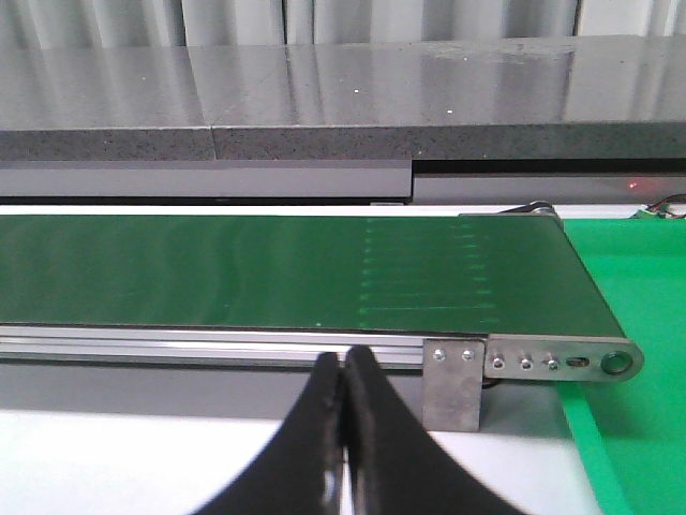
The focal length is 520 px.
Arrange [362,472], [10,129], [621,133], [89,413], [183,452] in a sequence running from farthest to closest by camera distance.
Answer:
1. [10,129]
2. [621,133]
3. [89,413]
4. [183,452]
5. [362,472]

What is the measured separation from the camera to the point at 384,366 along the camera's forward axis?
0.307 m

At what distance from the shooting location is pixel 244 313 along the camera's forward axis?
1.046 ft

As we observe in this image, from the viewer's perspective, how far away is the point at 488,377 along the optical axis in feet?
0.965

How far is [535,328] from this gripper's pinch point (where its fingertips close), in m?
0.201

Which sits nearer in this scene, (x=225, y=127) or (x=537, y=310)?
(x=537, y=310)

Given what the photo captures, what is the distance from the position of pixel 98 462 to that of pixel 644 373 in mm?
346

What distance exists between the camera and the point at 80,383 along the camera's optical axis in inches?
14.69

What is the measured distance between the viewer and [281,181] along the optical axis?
0.603 metres

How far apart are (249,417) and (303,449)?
0.922ft

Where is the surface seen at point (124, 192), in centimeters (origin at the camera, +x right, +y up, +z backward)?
(-26.4, 6.4, -62.7)

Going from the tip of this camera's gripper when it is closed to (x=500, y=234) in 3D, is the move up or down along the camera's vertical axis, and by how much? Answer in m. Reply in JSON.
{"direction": "up", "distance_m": 0.041}

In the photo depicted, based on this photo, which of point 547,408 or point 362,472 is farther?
point 547,408

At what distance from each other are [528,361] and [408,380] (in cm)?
7.3

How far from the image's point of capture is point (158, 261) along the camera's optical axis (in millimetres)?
380

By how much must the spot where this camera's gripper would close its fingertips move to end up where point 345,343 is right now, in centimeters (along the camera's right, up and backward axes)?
(-0.2, -2.4, -18.3)

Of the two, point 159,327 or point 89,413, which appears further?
point 89,413

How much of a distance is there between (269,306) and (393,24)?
2.827 ft

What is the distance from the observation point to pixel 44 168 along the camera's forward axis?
61.5 centimetres

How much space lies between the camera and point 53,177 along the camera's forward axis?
2.038 feet

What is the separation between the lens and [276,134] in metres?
0.566

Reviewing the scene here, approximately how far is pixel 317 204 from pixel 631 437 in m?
0.401

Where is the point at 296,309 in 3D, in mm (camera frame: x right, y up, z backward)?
(-31, -38, -319)

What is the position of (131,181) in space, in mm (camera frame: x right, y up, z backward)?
(-253, 76, -618)

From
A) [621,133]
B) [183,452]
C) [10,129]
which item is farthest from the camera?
[10,129]

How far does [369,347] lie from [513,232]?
0.516 ft

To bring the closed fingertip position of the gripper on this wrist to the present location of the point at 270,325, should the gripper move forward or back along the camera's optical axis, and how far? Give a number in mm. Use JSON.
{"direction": "forward", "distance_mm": 190}
